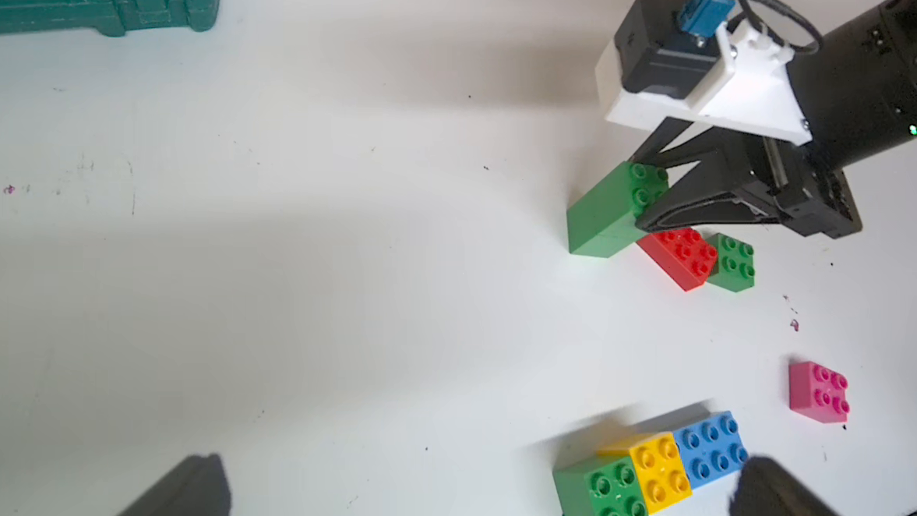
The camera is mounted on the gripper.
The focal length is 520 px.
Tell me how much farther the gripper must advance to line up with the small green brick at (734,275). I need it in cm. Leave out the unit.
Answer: 25.0
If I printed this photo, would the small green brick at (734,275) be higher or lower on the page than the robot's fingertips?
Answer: higher
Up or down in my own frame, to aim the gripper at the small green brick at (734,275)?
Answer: down
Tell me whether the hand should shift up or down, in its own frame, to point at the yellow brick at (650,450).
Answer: down
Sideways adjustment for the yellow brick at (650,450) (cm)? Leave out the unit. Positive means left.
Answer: -9.4
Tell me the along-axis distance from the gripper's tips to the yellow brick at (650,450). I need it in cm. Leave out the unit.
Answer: 13.3
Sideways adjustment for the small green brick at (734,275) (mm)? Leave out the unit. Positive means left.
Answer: -185
